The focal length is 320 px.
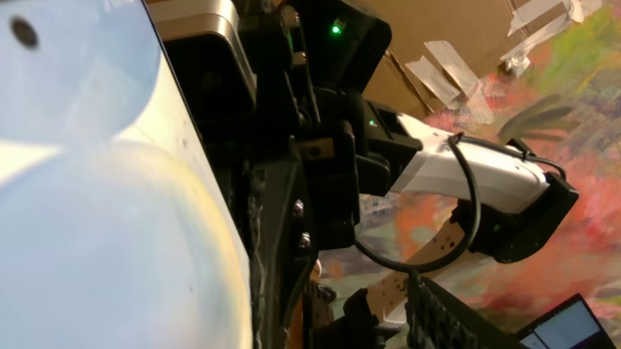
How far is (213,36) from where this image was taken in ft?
0.35

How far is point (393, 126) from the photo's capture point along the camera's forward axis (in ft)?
0.87

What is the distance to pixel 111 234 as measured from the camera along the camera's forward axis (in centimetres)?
4.4

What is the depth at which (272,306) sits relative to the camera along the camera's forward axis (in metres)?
0.10

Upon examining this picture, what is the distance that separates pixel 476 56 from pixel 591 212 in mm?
790

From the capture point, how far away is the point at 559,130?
100.0cm

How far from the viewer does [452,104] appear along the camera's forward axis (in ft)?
3.11

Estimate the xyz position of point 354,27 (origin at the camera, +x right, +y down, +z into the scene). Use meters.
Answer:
(0.026, -0.087, 0.192)

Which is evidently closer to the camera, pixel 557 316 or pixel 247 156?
pixel 247 156

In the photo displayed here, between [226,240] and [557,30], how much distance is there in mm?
1086

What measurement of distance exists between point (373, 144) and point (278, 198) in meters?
0.13

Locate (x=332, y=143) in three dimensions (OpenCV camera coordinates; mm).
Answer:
(11, -16, 165)

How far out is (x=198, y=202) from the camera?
0.07m

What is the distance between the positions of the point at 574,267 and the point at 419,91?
1055 mm

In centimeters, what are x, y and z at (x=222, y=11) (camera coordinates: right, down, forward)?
(-3.0, -5.6, 11.1)

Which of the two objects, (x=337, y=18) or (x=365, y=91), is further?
(x=365, y=91)

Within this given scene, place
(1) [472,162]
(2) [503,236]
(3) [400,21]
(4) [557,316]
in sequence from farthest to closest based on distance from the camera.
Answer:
(4) [557,316] > (3) [400,21] > (2) [503,236] > (1) [472,162]

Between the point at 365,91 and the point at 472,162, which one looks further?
the point at 365,91

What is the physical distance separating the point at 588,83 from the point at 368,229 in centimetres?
80.7

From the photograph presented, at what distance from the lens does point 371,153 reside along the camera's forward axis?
9.55 inches

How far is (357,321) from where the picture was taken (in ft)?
1.66

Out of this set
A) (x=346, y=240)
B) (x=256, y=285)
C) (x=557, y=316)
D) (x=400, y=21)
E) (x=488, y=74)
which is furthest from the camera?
(x=557, y=316)
